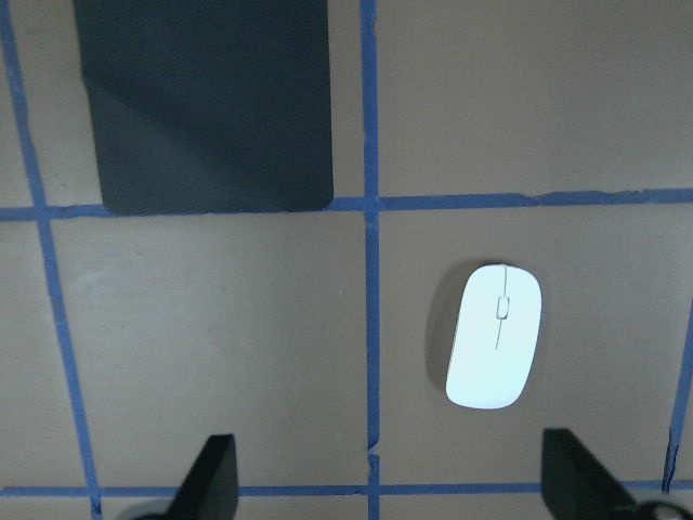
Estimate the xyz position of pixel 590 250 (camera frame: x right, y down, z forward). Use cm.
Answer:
(16.9, -0.6, 35.2)

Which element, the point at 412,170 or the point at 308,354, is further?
the point at 308,354

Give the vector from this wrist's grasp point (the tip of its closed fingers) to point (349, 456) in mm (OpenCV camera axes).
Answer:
(-11, 100, 244)

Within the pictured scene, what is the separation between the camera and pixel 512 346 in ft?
1.16

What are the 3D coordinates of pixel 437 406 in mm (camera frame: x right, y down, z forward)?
(69, 113, 389)

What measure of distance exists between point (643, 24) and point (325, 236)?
243 mm

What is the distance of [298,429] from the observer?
0.40 metres

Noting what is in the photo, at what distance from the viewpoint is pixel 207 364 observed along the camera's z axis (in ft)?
1.26

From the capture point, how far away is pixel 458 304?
14.40 inches

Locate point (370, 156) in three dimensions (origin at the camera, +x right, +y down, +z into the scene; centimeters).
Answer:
(1.5, -7.0, 33.8)

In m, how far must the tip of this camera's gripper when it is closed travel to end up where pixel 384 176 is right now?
0.21

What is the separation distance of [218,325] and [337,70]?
0.20 m

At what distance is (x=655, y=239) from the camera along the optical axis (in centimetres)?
34.9

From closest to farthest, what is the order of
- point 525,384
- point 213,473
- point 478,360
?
point 213,473 → point 478,360 → point 525,384

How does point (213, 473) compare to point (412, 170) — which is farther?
point (412, 170)

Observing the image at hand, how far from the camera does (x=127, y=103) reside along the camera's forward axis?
0.33 meters

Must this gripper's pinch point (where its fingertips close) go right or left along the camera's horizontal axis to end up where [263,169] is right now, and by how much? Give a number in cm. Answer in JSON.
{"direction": "left", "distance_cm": 6.9}

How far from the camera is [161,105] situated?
0.33 m

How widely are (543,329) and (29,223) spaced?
0.38 m

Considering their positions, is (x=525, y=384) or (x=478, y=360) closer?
(x=478, y=360)

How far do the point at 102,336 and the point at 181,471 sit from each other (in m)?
0.13

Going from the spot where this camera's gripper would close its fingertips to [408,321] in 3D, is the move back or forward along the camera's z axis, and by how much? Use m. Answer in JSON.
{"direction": "forward", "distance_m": 0.210}

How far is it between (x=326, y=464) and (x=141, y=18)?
0.35m

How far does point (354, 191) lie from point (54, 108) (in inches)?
8.17

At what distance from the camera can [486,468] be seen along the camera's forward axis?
403mm

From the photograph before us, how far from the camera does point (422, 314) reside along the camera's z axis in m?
0.37

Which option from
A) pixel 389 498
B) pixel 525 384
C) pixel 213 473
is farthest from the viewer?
pixel 389 498
